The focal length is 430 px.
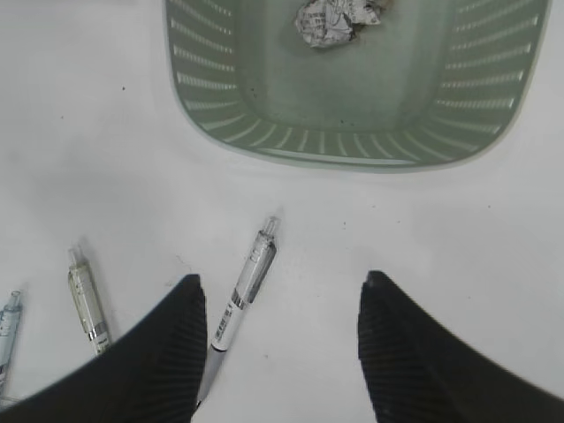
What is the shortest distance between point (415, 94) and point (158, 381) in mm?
227

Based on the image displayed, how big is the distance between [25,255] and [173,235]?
0.346ft

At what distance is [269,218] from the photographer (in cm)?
28.4

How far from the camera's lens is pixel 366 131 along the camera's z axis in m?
0.262

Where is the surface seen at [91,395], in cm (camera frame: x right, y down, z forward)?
(-2.9, 2.8, 6.8)

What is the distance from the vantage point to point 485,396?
0.215 feet

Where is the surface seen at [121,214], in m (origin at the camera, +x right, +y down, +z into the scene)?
(-0.107, 0.002, 0.291)

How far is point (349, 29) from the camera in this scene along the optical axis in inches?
9.44

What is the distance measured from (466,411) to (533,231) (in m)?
0.248

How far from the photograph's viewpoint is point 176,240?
0.292 meters

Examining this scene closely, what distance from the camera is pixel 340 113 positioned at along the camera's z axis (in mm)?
263

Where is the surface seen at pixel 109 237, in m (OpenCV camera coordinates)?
(-0.117, 0.018, 0.295)

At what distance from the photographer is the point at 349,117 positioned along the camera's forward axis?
26.3 cm

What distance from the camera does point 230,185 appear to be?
0.926 ft

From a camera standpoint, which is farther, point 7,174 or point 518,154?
point 7,174

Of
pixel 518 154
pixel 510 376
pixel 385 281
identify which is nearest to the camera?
pixel 510 376

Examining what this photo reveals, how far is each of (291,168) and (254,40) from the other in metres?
0.081

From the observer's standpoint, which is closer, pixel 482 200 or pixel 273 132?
pixel 273 132

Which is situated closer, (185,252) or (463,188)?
(463,188)

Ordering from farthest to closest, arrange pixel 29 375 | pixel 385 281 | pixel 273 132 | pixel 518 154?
pixel 29 375, pixel 518 154, pixel 273 132, pixel 385 281

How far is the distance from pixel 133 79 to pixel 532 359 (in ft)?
1.032

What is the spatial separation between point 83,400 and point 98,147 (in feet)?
0.808

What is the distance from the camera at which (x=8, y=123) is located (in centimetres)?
28.6
